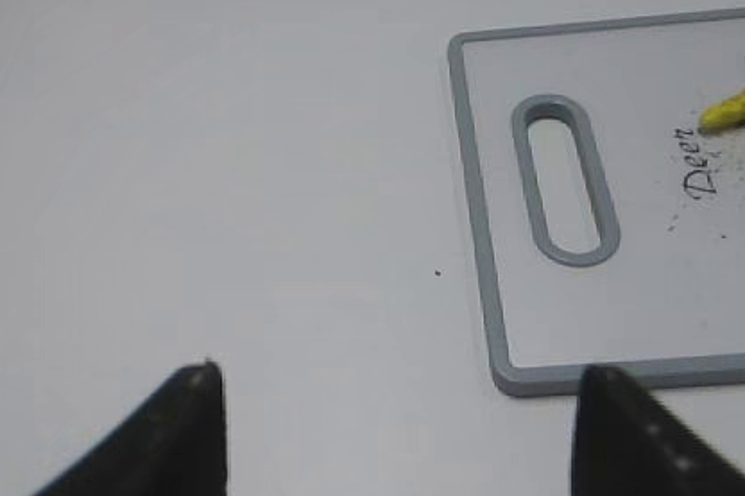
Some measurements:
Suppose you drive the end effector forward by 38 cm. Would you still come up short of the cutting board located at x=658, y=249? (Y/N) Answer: N
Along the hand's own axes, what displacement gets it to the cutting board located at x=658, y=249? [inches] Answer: Shift 4.8 in to the right, 3.6 in down and 10.6 in forward.
